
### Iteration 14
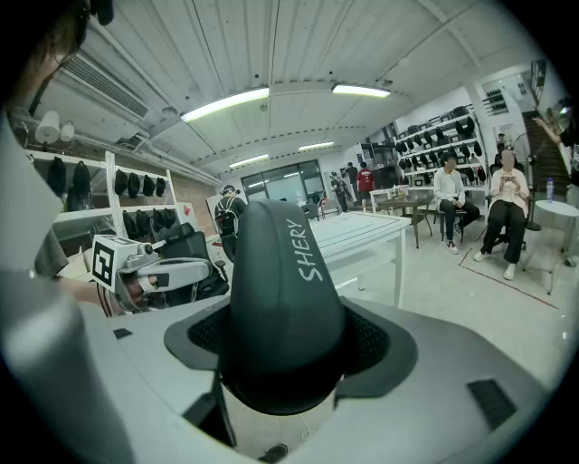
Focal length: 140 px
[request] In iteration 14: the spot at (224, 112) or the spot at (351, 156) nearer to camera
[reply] spot at (224, 112)
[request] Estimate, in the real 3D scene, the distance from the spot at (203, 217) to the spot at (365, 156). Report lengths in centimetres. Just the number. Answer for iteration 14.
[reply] 690

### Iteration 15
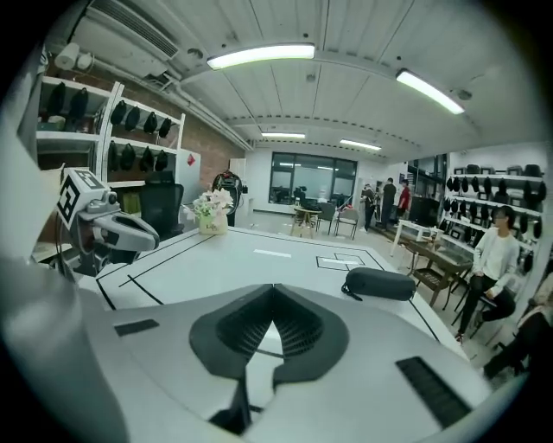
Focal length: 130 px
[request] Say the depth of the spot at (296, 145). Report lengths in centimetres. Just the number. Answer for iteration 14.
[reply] 435
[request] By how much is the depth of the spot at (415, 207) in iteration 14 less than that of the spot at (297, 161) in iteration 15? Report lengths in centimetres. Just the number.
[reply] 326
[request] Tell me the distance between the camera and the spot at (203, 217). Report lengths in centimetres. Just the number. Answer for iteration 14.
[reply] 353
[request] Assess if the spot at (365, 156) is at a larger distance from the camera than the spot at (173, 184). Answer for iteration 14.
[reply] yep
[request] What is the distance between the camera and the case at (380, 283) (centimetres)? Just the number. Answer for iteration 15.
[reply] 20
